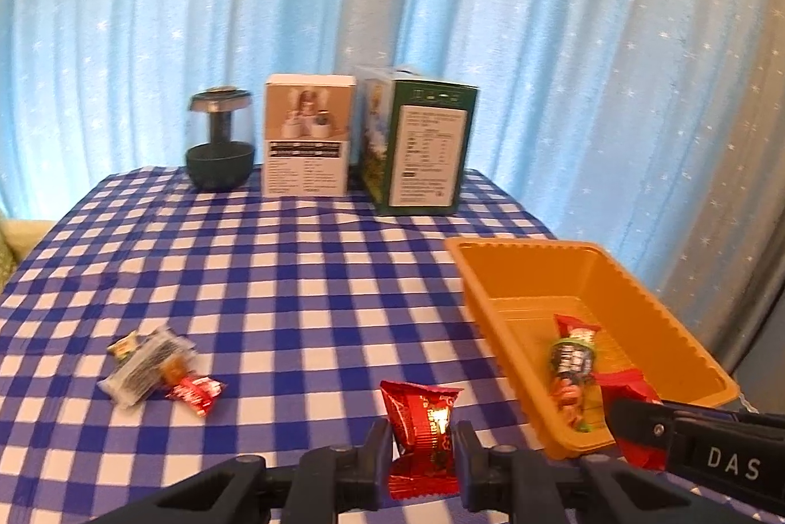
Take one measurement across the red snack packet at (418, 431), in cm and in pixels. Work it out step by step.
True size: about 4.2 cm
Endpoints: (417, 497), (420, 384)
Size in the image = sqrt((420 - 417)^2 + (497 - 384)^2) = 113 px
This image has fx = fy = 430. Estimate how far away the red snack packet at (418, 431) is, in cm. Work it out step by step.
Depth = focal length * true size / size in the image = 430 * 4.2 / 113 = 16.0 cm
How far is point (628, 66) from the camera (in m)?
0.743
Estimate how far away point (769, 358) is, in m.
0.975
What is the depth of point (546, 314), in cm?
48.2
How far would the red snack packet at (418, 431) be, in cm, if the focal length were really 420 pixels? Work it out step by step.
Depth = focal length * true size / size in the image = 420 * 4.2 / 113 = 15.6 cm
